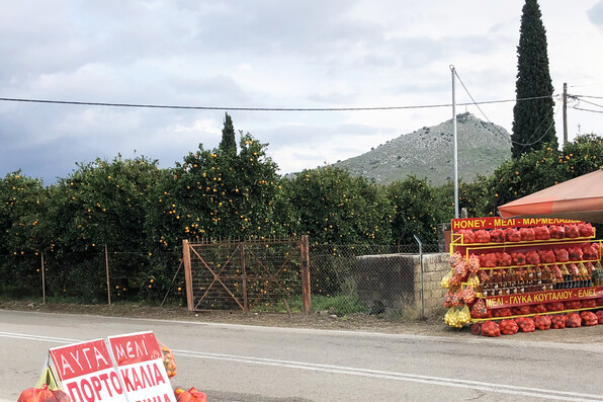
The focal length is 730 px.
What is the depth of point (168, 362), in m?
5.363
